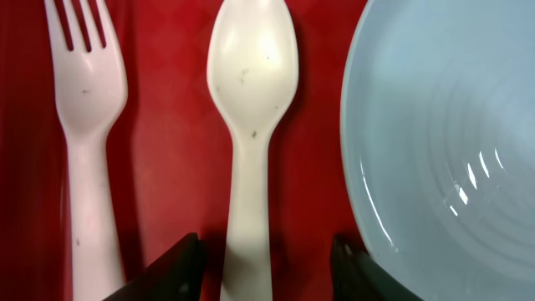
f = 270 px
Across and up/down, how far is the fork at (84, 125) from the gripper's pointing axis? left: 0.064 m, up: 0.038 m
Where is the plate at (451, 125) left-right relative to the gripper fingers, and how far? right: 0.077 m
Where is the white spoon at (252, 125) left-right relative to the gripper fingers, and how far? left: 0.005 m
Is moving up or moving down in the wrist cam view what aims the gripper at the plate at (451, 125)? up
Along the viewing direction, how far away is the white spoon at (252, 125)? about 0.097 m
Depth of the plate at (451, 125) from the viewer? about 0.111 m
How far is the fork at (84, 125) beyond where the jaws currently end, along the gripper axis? about 0.019 m
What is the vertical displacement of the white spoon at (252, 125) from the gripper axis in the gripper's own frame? up: 0.038 m
